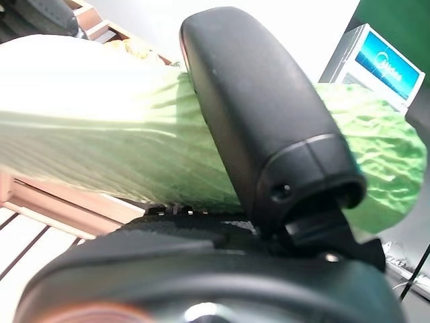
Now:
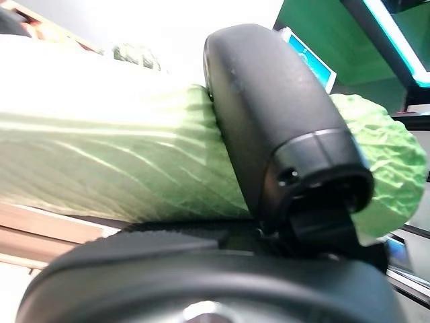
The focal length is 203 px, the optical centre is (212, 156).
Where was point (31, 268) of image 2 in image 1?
hidden
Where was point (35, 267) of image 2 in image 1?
hidden
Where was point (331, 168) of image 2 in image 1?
on the gripper
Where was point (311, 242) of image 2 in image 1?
on the gripper
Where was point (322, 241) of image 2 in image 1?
on the gripper
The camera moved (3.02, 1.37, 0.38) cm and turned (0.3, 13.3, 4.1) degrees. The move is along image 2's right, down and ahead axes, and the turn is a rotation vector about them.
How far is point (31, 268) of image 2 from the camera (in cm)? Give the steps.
Same point in image 1: hidden, so can't triangulate
Depth ≈ 40.2 cm
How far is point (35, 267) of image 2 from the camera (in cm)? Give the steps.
Same point in image 1: hidden, so can't triangulate
Depth ≈ 40.7 cm
